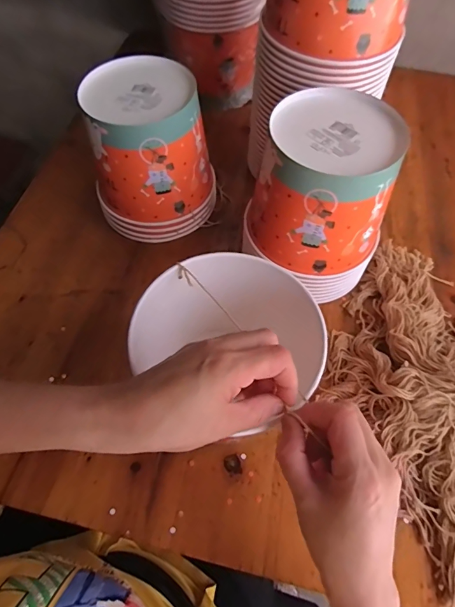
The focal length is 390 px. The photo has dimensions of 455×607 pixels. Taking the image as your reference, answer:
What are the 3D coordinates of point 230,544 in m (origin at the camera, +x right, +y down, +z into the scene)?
(0.002, 0.227, 0.372)

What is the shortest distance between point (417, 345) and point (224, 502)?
260 millimetres

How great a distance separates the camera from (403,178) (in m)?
0.620

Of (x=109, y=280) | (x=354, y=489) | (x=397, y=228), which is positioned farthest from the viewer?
(x=397, y=228)

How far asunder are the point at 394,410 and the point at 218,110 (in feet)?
1.798

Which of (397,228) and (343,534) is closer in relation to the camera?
(343,534)

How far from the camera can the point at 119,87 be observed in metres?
0.447

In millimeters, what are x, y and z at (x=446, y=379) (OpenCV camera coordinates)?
(222, 77, 404)

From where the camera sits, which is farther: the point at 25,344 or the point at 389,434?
the point at 25,344

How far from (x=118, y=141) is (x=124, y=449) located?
12.78 inches

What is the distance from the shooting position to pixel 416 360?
42.7 cm

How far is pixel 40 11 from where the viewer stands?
934 mm

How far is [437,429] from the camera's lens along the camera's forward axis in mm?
383

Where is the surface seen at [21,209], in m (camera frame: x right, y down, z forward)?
(-0.293, -0.134, 0.558)

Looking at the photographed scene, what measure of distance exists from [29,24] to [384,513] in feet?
4.053

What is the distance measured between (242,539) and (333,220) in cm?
31.6

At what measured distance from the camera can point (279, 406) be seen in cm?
28.7

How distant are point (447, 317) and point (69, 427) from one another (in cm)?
44.4

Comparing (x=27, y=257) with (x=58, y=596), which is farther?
(x=27, y=257)

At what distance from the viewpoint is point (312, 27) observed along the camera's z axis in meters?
0.400

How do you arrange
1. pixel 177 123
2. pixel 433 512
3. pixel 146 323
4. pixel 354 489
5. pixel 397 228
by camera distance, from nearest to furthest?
pixel 354 489
pixel 146 323
pixel 433 512
pixel 177 123
pixel 397 228

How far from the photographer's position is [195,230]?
0.557m

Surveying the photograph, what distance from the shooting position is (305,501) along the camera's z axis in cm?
25.9
